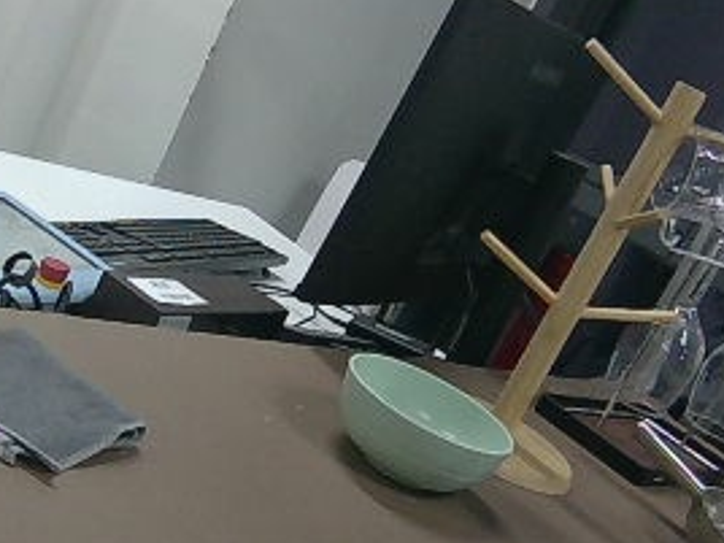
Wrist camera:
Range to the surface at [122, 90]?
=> Roughly 269.4 cm.
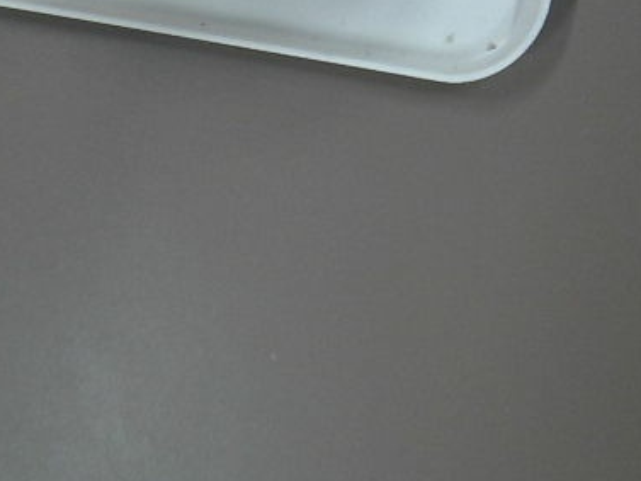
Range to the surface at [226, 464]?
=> Roughly 37.7 cm.
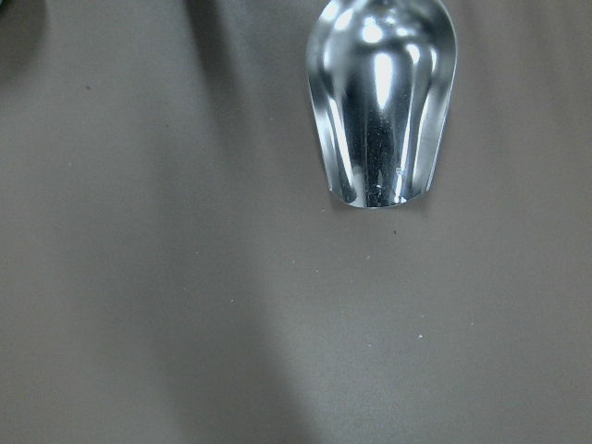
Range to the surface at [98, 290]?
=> Roughly 32.1 cm.
